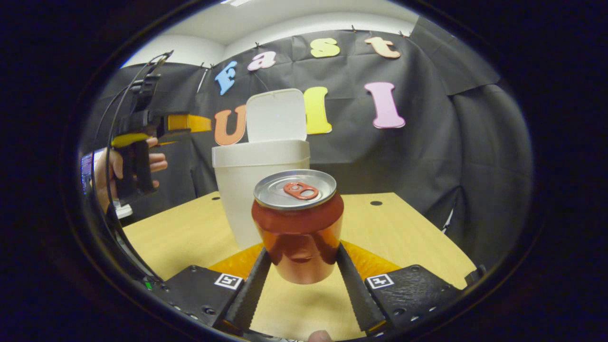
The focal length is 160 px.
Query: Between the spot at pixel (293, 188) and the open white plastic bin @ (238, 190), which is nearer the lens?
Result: The spot at pixel (293, 188)
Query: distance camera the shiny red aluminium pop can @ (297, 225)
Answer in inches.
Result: Approximately 3.1 inches
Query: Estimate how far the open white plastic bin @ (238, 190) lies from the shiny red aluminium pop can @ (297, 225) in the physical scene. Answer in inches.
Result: Approximately 9.4 inches
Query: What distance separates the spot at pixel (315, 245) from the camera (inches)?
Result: Approximately 3.4 inches
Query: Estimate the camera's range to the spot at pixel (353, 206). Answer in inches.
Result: Approximately 23.5 inches
